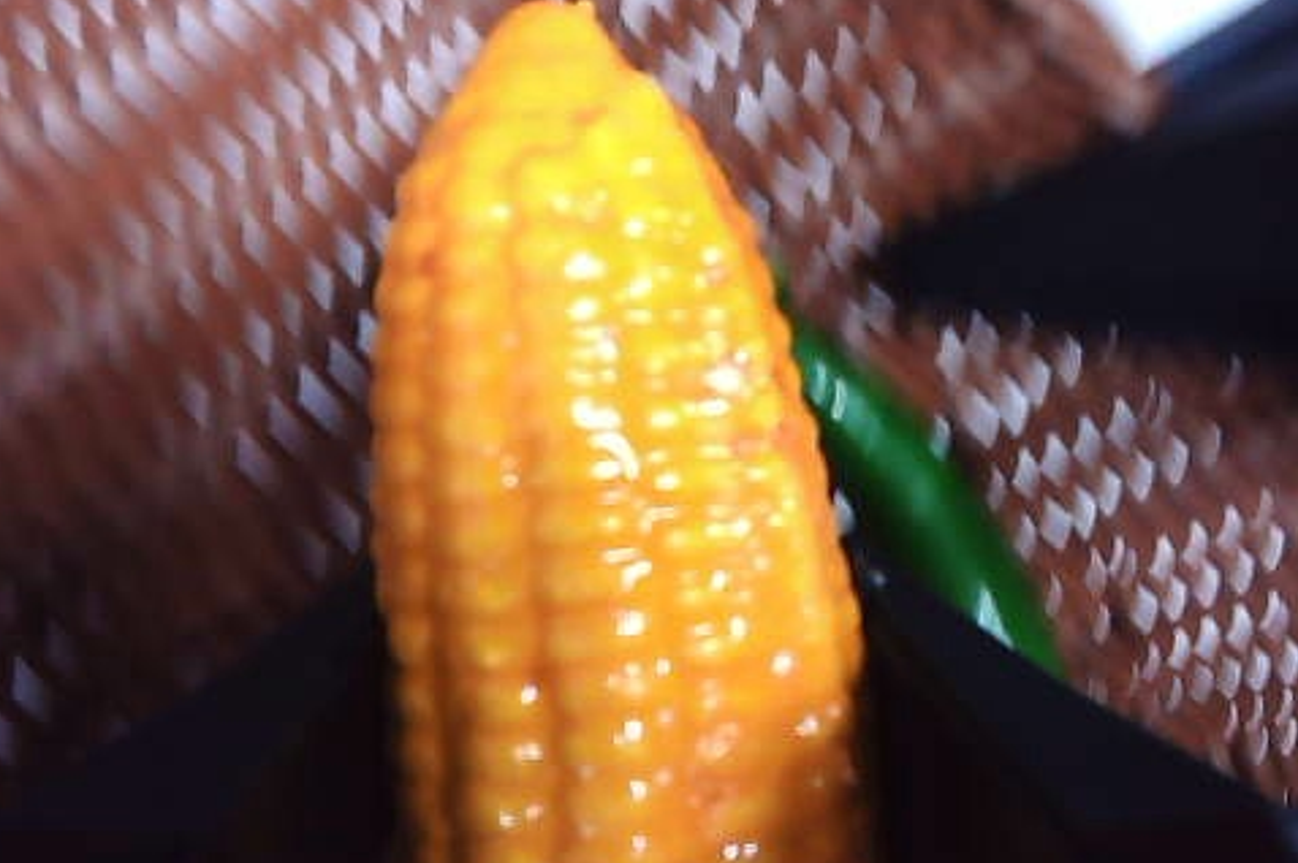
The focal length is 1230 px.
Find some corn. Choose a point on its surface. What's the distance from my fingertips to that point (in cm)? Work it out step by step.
Where the fingertips would meet: pixel (628, 581), depth ≈ 13.3 cm
Corn: pixel (609, 549), depth ≈ 9.9 cm
Forward = object depth − fingertip depth = 9.9 − 13.3 = -3.4 cm
Right of the fingertips ≈ -0.1 cm
Down from the fingertips ≈ -1.0 cm
Distance = √(forward² + right² + down²) = √((-3.4)² + (-0.1)² + (-1.0)²) = 3.5 cm
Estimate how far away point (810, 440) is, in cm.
11.4
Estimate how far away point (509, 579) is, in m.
0.099
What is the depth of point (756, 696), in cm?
9.9
